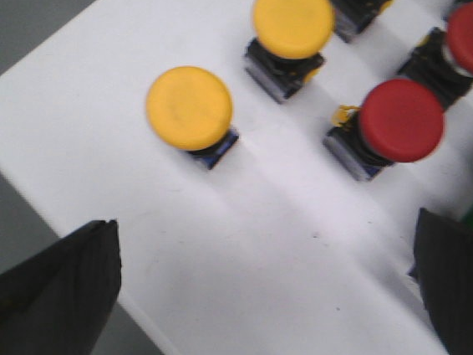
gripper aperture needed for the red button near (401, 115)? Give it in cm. ~3.7 centimeters
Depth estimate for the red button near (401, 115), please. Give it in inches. ~7.2 inches
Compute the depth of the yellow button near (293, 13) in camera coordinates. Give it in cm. ~18.6 centimeters
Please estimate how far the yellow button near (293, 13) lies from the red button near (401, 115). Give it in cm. ~6.6 centimeters
